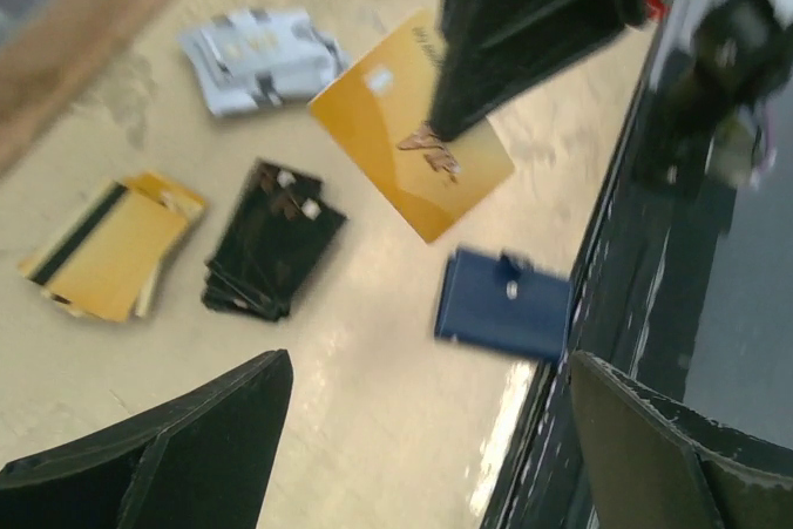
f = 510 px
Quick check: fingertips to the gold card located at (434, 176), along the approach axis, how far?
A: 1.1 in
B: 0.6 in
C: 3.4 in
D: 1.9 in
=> C
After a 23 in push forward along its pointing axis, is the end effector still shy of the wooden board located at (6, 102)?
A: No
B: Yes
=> A
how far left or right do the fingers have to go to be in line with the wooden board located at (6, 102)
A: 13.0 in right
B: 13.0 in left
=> B
